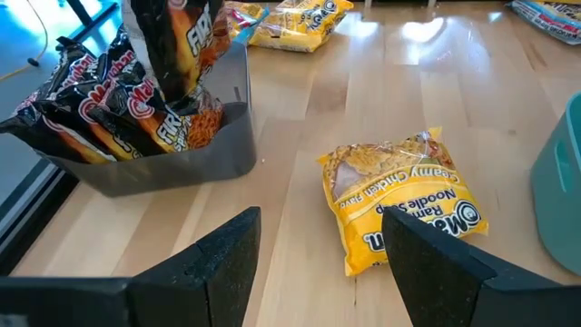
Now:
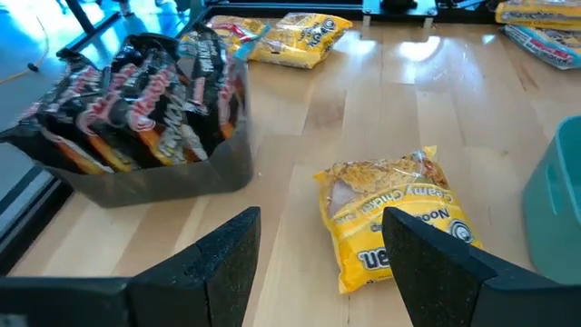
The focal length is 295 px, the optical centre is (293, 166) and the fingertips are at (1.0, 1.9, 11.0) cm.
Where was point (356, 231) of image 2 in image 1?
[362, 213]
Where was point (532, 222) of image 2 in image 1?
[541, 202]
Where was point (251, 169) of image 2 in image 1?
[255, 155]
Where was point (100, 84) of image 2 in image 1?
[97, 71]
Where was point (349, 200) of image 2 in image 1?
[353, 182]
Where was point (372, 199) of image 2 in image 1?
[377, 181]
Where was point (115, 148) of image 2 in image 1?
[116, 136]
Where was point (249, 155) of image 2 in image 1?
[251, 141]
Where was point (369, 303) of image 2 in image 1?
[375, 285]
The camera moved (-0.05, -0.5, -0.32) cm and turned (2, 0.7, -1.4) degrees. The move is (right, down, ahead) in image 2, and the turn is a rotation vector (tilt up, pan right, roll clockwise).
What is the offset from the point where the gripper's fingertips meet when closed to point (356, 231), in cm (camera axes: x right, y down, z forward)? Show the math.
Same point in image 1: (362, 213)
Lens distortion: small
Corrected for the turn = (362, 213) rotated by (-2, -0.7, 1.4) degrees = (357, 225)
Disparity in y = 225 - 231 = -6 px, too small to triangulate
Depth by eye ≈ 23.8 cm
Right of the camera = (x - centre x) · depth / focal length = (356 - 293) · 23.8 / 295 = 5.1 cm
Down from the camera = (y - centre y) · depth / focal length = (231 - 166) · 23.8 / 295 = 5.2 cm
Offset = (right, down, depth) - fingertips = (5.1, 5.2, 23.8) - (1.0, 1.9, 11.0) = (4.1, 3.3, 12.8) cm
If I closed now, would that point be between the fingertips? no
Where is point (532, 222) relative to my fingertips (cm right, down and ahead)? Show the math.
Same point in image 1: (541, 202)
Lens distortion: small
Corrected for the turn = (541, 202) rotated by (-2, -0.7, 1.4) degrees = (535, 218)
Disparity in y = 218 - 222 = -4 px, too small to triangulate
Depth by eye ≈ 25.4 cm
Right of the camera ≈ 20.9 cm
Down from the camera ≈ 4.9 cm
Offset = (right, down, depth) - fingertips = (20.9, 4.9, 25.4) - (1.0, 1.9, 11.0) = (19.9, 3.0, 14.4) cm
If I closed now, would that point be between the fingertips? no
